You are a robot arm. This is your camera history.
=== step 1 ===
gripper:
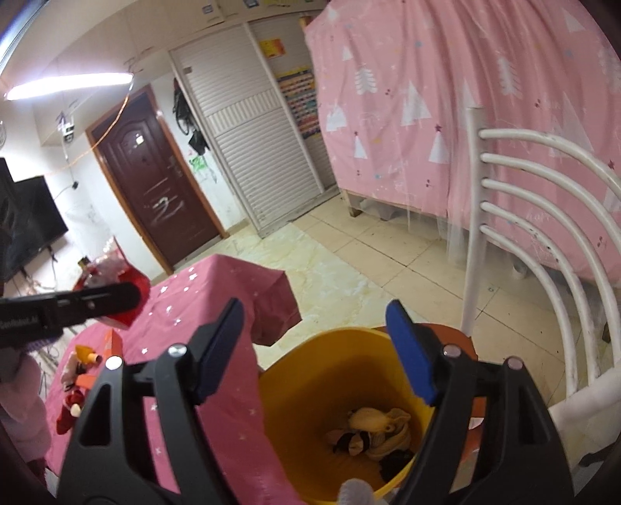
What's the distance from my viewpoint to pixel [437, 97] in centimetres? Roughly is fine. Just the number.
76

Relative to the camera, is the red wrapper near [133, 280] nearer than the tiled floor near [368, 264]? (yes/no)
Yes

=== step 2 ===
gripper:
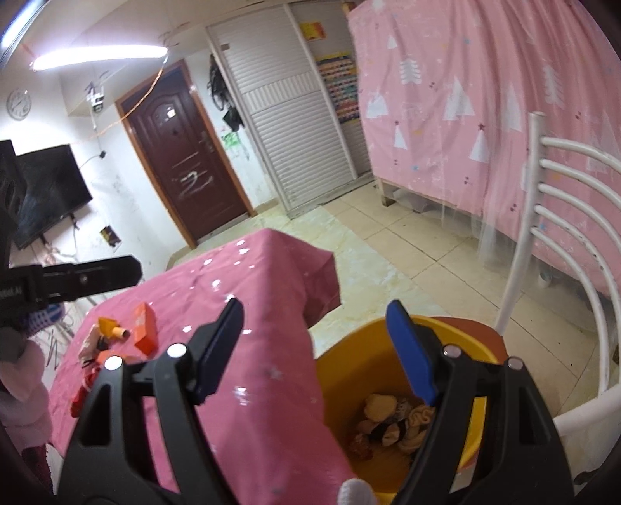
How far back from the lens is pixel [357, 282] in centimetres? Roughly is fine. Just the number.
127

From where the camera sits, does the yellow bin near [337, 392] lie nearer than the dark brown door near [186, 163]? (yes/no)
Yes

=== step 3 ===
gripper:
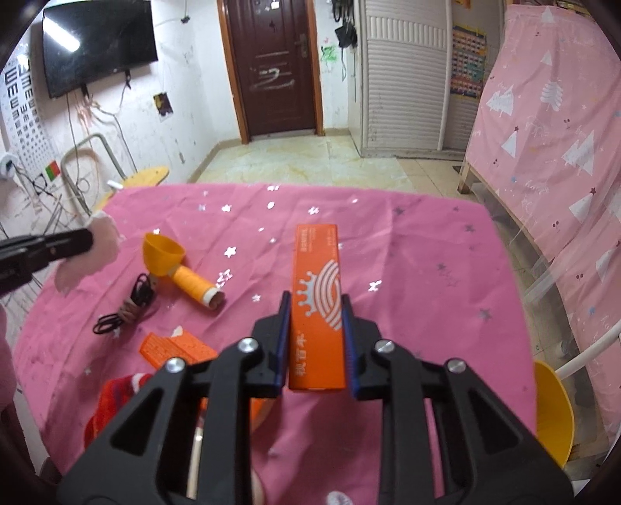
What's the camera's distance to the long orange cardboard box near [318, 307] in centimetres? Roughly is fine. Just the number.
11

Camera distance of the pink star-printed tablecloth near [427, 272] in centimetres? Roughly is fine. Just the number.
17

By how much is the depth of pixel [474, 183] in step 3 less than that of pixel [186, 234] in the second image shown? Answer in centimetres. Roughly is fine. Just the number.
107

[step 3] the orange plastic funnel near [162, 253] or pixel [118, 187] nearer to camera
orange plastic funnel near [162, 253]

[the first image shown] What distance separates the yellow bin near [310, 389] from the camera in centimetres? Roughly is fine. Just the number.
32

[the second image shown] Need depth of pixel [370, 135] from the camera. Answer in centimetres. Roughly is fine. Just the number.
149

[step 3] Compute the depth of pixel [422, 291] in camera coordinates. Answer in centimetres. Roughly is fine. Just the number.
16

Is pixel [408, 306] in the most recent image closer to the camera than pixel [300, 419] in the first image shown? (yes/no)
Yes

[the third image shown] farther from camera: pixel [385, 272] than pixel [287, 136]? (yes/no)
No

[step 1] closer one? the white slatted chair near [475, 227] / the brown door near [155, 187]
white slatted chair

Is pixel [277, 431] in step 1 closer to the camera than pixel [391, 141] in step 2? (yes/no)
Yes

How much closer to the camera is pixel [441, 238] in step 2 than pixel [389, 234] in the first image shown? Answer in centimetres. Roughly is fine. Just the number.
22

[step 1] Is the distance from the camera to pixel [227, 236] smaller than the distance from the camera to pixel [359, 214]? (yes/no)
No

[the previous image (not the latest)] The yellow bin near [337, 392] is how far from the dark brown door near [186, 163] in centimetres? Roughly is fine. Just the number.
265

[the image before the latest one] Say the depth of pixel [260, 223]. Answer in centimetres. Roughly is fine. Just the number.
240

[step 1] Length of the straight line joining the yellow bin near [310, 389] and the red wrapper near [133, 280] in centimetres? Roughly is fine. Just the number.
30

